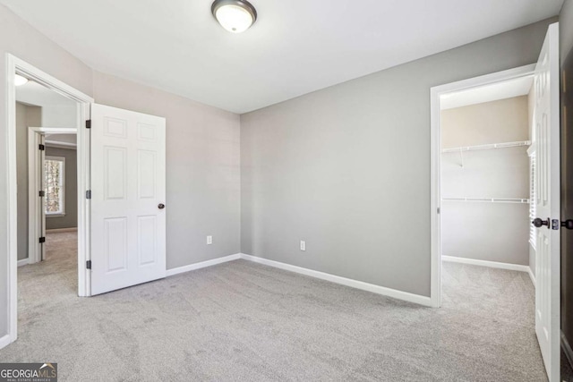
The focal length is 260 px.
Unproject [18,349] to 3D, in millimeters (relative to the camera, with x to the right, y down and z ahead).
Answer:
(-1925, 1138, 1892)

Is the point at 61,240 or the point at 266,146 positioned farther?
the point at 61,240

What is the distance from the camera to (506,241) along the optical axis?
3881 mm

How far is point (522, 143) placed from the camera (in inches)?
149

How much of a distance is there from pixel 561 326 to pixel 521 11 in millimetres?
2424

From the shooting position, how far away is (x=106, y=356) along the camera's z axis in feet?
6.00

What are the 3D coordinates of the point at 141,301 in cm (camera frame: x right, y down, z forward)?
(-151, 115, 274)

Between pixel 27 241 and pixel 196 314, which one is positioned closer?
pixel 196 314

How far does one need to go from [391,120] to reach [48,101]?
5.10 meters

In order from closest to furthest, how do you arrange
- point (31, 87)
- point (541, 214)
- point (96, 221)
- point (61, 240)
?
point (541, 214)
point (96, 221)
point (31, 87)
point (61, 240)

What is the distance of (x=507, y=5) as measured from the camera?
6.32ft

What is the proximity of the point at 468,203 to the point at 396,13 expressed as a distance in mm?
3439

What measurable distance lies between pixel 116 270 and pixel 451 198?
4.97m

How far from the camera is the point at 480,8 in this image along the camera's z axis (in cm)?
196

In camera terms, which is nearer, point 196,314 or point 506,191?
point 196,314

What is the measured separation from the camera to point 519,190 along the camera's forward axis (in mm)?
3840

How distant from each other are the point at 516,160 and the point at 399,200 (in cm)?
247

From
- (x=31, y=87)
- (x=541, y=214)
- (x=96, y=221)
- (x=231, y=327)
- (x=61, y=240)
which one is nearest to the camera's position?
(x=541, y=214)

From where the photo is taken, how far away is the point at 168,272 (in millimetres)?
3605

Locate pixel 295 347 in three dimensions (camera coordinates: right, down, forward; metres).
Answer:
(0.06, 1.15, 1.94)

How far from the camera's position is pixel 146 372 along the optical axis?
1662mm

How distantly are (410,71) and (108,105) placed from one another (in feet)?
11.3

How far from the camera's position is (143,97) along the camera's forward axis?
11.2 feet
